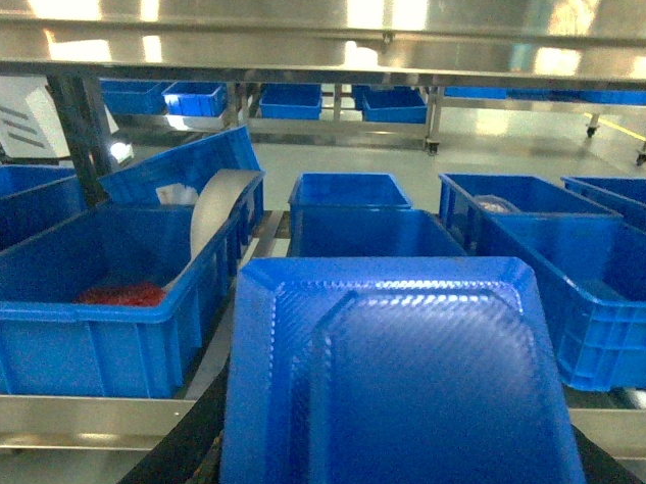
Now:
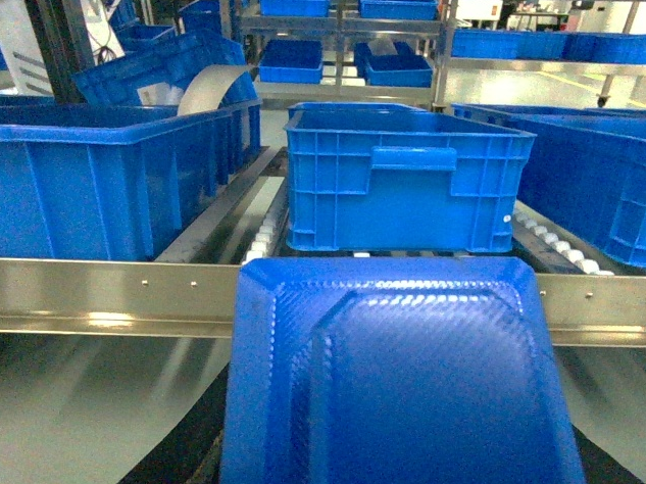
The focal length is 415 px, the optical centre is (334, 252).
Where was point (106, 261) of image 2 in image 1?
[147, 399]
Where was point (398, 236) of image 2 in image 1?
hidden
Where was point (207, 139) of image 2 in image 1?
[220, 252]
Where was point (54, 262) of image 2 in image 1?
[106, 400]
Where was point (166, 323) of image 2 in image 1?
hidden
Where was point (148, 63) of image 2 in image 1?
[167, 169]
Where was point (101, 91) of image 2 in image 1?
[124, 191]
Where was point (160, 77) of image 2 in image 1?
[176, 179]
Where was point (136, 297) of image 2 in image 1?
[169, 423]
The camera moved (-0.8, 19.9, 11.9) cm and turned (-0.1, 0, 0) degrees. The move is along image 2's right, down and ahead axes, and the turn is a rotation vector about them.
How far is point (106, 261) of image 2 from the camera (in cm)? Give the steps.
In image 1: (147, 399)
Lens distortion: small
Corrected for the turn = (147, 399) rotated by (0.1, 0, 0) degrees = (147, 398)
Disparity in y = 398 − 261 = 137 px
Pixels from centre = 398 − 252 = 146 px
Depth = (focal length × move down − pixels from centre × move ahead) ÷ disparity = (415 × 19.9 − 146 × 11.9) ÷ 137 = (8258.5 − 1737.4) ÷ 137 = 6521.1 ÷ 137 = 47.6 cm
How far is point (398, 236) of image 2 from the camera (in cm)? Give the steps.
In image 1: hidden, so can't triangulate
Depth by eye ≈ 56.1 cm
